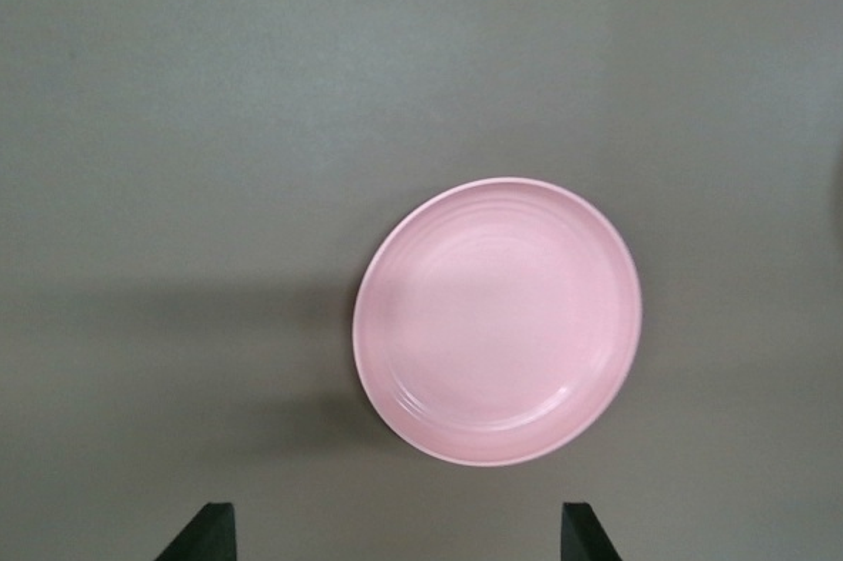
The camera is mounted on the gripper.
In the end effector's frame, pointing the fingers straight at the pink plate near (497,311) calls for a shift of 54 mm right and 40 mm up.
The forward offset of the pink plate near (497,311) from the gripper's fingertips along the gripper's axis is 223 mm.
